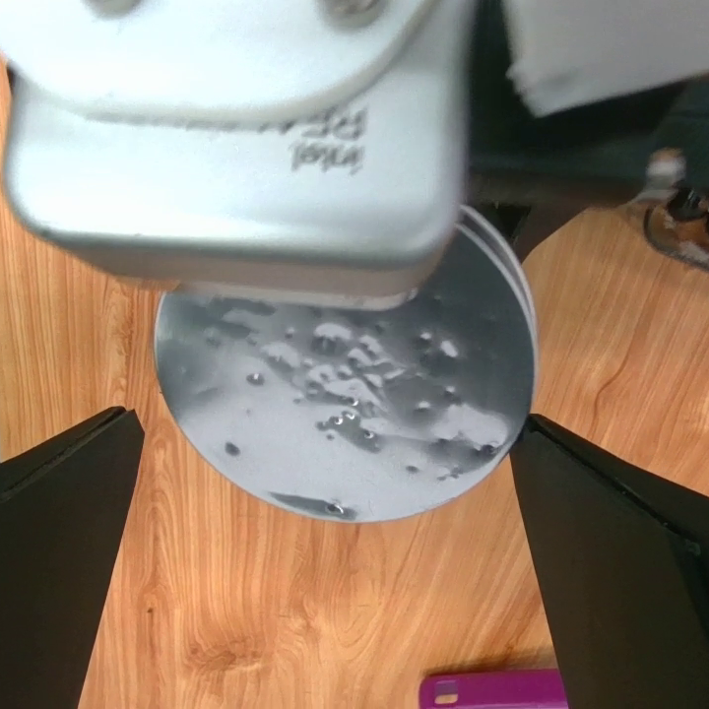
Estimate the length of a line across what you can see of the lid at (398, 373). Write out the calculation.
Actual span ~ 8.2 cm
Opposite edges: (183, 433), (536, 336)
Span in the image = sqrt((536 - 183)**2 + (433 - 336)**2) = 366 px
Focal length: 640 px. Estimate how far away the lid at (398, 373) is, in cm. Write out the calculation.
Distance = focal length * actual span / span in the image = 640 * 8.2 / 366 = 14.3 cm
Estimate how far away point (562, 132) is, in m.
0.050
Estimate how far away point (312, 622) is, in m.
0.321
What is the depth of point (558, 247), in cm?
22.5
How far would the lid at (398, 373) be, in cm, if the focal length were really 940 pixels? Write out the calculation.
Distance = focal length * actual span / span in the image = 940 * 8.2 / 366 = 21.1 cm
